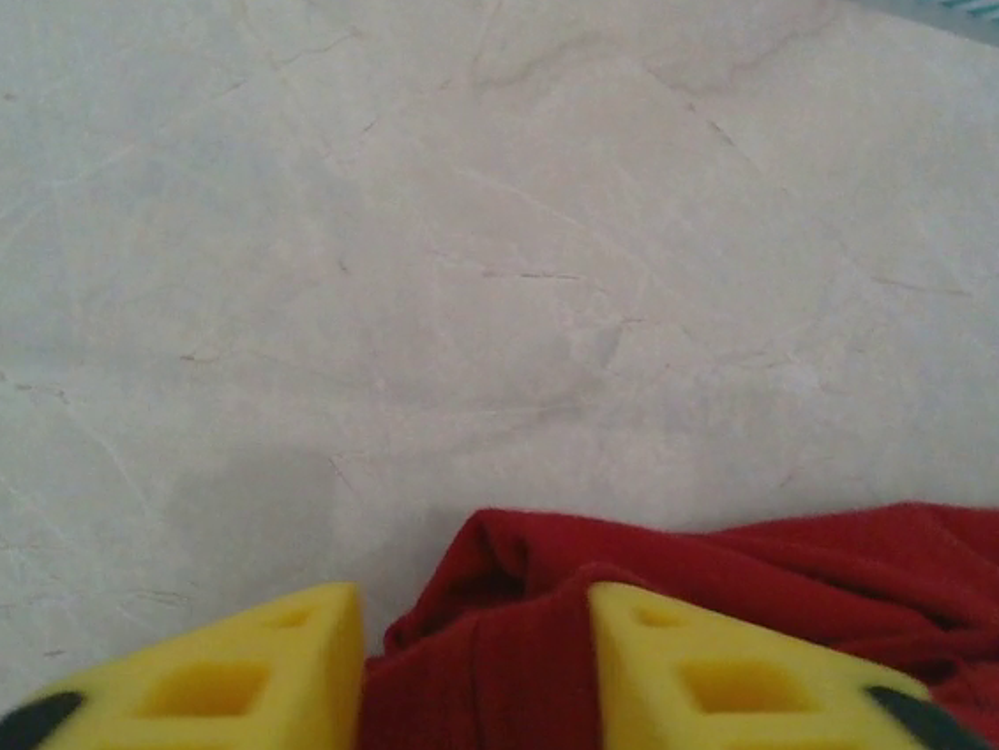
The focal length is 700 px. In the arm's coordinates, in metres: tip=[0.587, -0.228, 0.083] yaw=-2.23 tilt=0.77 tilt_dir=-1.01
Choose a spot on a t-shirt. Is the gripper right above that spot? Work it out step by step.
T-shirt: at (759, 585)
Spot straight below the gripper: (392, 593)
Offset right in the picture ~ 0.072 m
Offset up in the picture ~ 0.000 m
Picture right, in the arm's axes = (cos(yaw), sin(yaw)) = (cos(-2.23), sin(-2.23)) = (-0.612, -0.790)
Picture up, in the arm's axes = (-sin(yaw), cos(yaw)) = (0.790, -0.612)
Move = offset right * picture right + offset up * picture up = 0.072 * (-0.612, -0.790) + 0.000 * (0.790, -0.612) = (-0.044, -0.057) m
Goal = tip + move = (0.587, -0.228) + (-0.044, -0.057) = (0.543, -0.285) m
Distance to move = sqrt((-0.044)**2 + (-0.057)**2) = 0.072 m
Lined up (within 0.02 m)? 0.072 >= 0.02, so no
